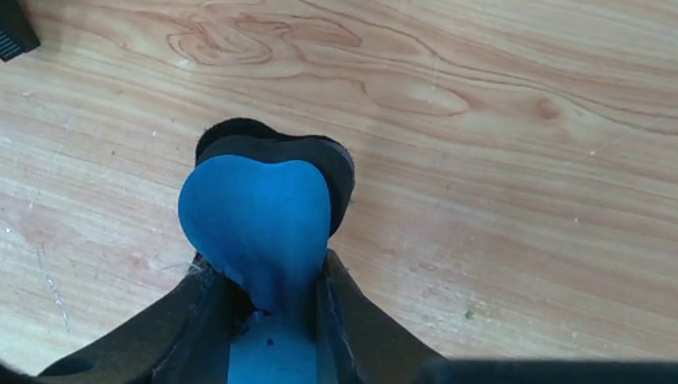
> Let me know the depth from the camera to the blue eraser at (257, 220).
It's about 0.114 meters away.
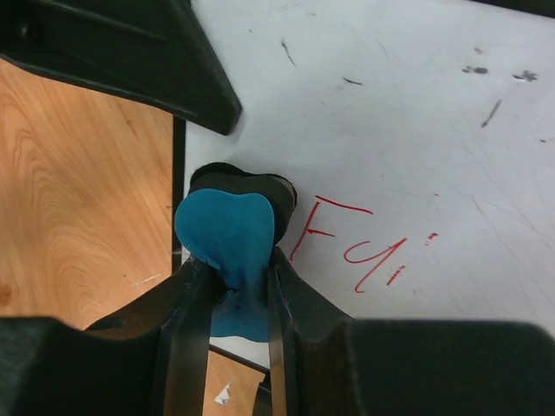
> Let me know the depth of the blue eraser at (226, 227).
It's about 0.115 meters away.
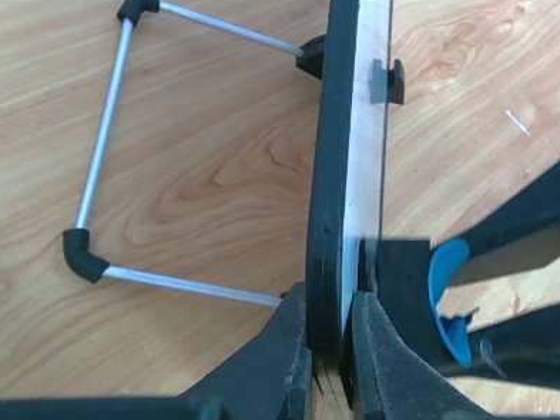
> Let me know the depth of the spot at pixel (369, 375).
It's about 0.090 meters away.
